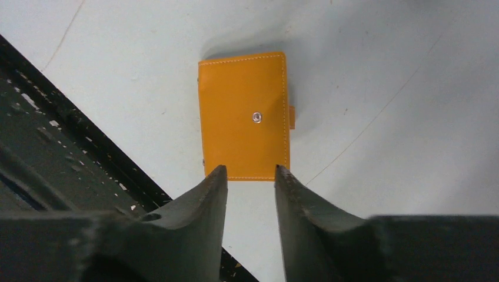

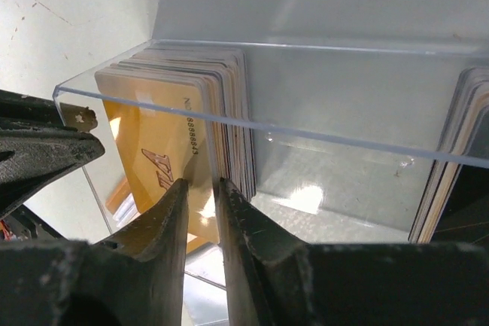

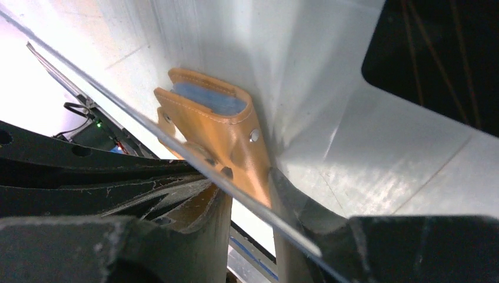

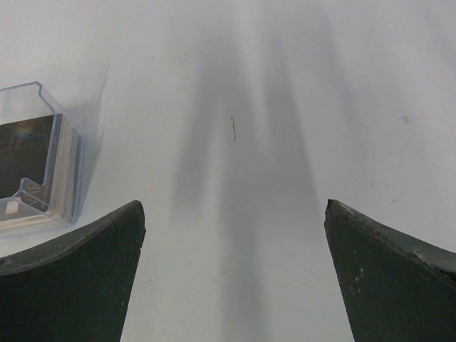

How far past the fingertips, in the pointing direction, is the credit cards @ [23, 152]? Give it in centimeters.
~8.0 centimeters.

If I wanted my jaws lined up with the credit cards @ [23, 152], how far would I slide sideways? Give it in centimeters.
Left by 16.4 centimeters.

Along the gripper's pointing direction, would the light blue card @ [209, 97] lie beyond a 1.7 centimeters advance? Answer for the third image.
Yep.

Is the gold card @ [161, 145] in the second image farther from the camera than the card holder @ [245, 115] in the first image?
Nope.

